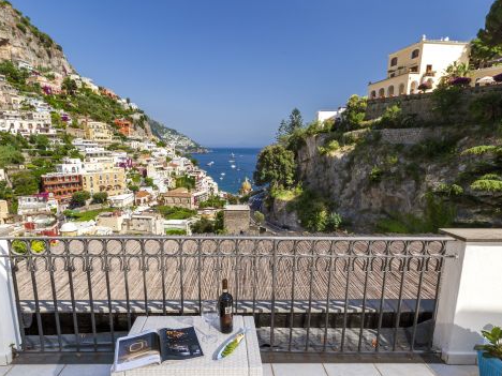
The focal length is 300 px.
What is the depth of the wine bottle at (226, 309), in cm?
208.0
